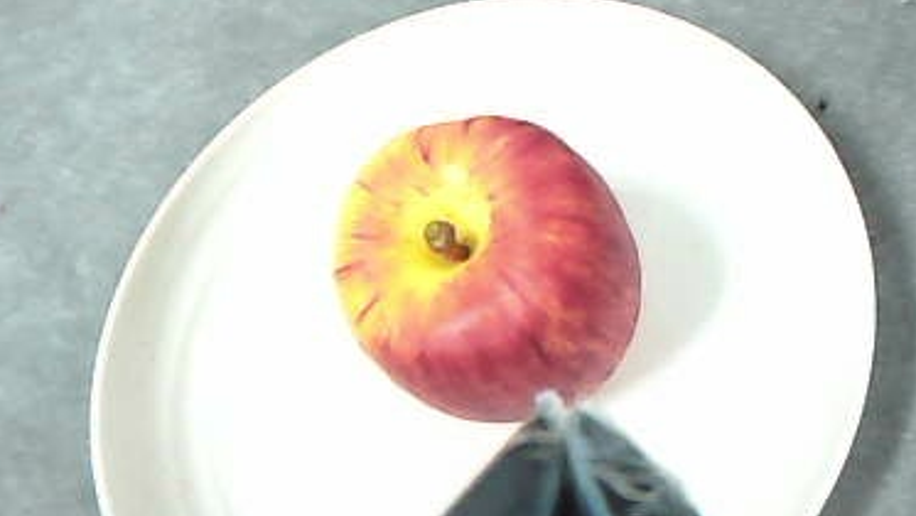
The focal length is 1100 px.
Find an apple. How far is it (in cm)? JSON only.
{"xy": [485, 246], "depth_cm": 23.7}
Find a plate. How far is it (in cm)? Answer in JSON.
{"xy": [266, 470], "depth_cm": 28.9}
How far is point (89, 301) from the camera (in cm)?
33.8
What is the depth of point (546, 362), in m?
0.235
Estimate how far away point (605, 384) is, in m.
0.283
